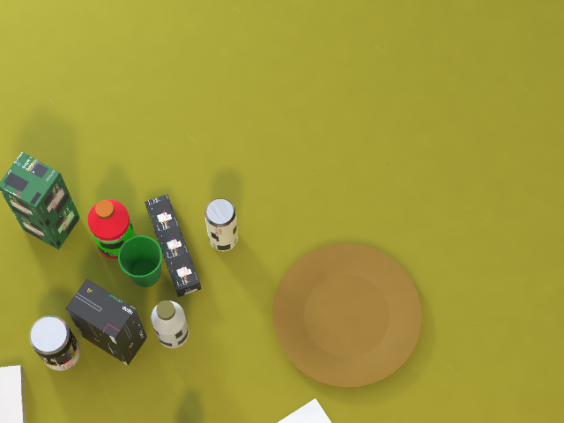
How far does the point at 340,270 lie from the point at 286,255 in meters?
0.100

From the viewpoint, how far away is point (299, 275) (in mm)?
2020

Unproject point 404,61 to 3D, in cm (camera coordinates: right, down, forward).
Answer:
(23.4, -28.6, 218.9)

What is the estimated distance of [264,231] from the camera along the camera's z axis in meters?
2.063

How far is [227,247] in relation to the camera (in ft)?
6.650

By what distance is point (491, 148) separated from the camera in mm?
2124

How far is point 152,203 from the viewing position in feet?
6.696

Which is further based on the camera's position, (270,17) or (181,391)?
(270,17)

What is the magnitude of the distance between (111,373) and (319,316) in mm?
371

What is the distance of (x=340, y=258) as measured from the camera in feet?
6.670

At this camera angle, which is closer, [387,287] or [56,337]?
[56,337]

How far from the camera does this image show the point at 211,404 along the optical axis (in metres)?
1.949

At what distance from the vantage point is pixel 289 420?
1.935 m

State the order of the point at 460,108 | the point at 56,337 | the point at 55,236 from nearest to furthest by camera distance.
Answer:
the point at 56,337
the point at 55,236
the point at 460,108

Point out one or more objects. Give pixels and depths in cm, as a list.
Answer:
- can (221,224): 192.5 cm
- bottle (170,324): 187.7 cm

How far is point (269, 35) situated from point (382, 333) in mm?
623

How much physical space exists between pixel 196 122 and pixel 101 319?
481 mm

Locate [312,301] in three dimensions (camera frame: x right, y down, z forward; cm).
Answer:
(5.3, 15.8, 201.2)
